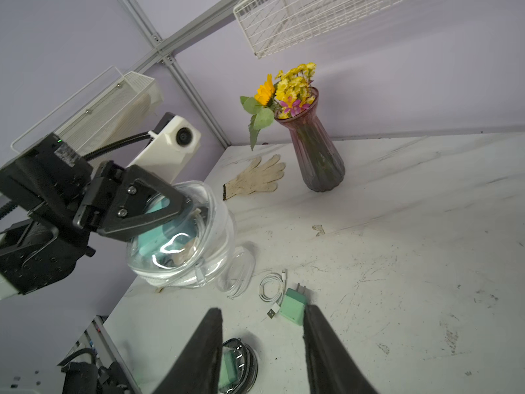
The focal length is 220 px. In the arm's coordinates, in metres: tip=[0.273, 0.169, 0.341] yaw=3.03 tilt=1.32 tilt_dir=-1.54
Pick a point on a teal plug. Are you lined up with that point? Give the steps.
Teal plug: pixel (293, 304)
Where the gripper would land if lowered vertically: below the image
Error right in the image ≈ -0.089 m
Error up in the image ≈ 0.127 m
Image right, in the arm's axes = (cos(yaw), sin(yaw)) = (cos(3.03), sin(3.03)) = (-0.994, 0.111)
Image up, in the arm's axes = (-sin(yaw), cos(yaw)) = (-0.111, -0.994)
Move = error right × image right + error up × image up = -0.089 × (-0.994, 0.111) + 0.127 × (-0.111, -0.994) = (0.074, -0.136) m
Goal = tip + move = (0.273, 0.169) + (0.074, -0.136) = (0.347, 0.033) m
Length of the move = √(0.074² + (-0.136)²) = 0.155 m
Lined up (within 0.02 m)? 0.155 ≥ 0.02, so no
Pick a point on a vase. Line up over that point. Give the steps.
Vase: pixel (322, 166)
Where the gripper would land if lowered vertically: below the image
Error right in the image ≈ 0.027 m
Error up in the image ≈ 0.374 m
Image right, in the arm's axes = (cos(yaw), sin(yaw)) = (cos(3.03), sin(3.03)) = (-0.994, 0.111)
Image up, in the arm's axes = (-sin(yaw), cos(yaw)) = (-0.111, -0.994)
Move = error right × image right + error up × image up = 0.027 × (-0.994, 0.111) + 0.374 × (-0.111, -0.994) = (-0.068, -0.369) m
Goal = tip + move = (0.273, 0.169) + (-0.068, -0.369) = (0.205, -0.200) m
Length of the move = √((-0.068)² + (-0.369)²) = 0.375 m
Lined up before moving (within 0.02 m)? 0.375 ≥ 0.02, so no
